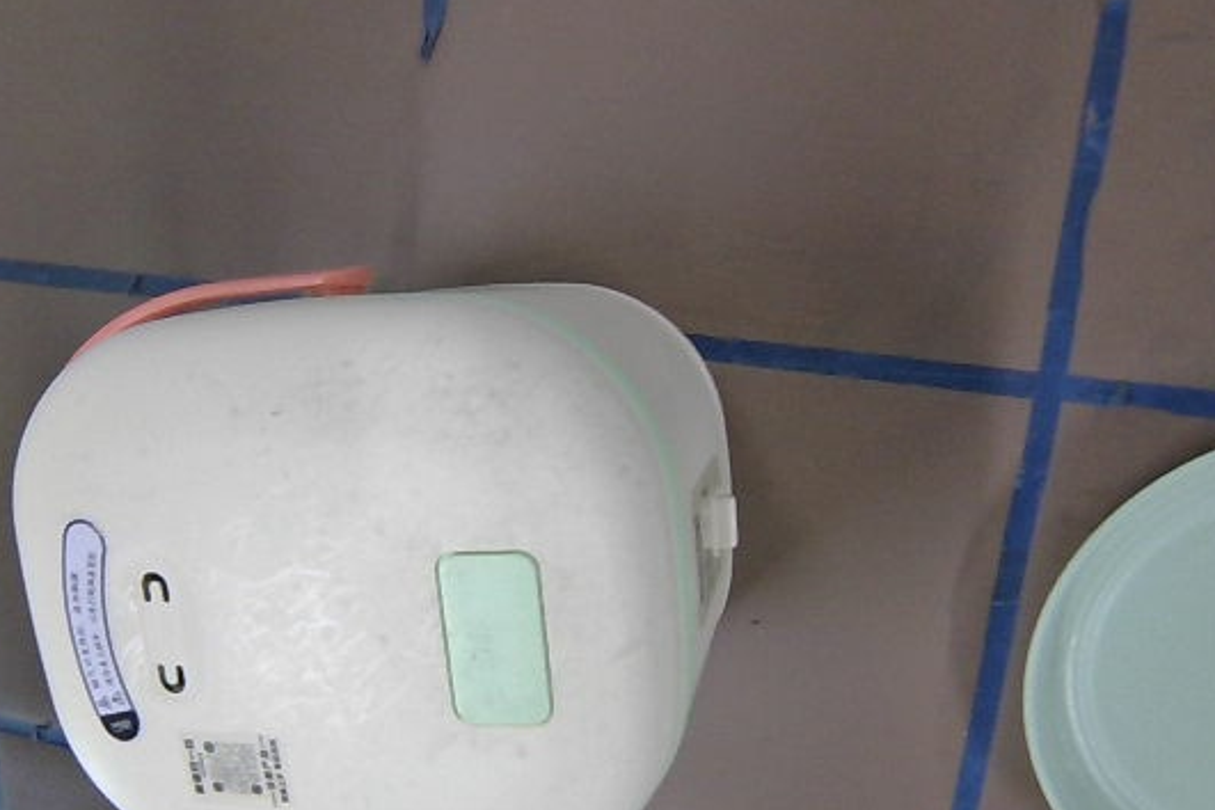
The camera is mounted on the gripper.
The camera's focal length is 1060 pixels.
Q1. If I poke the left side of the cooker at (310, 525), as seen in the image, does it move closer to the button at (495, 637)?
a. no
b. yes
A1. b

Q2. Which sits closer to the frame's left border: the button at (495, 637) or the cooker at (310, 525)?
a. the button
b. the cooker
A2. b

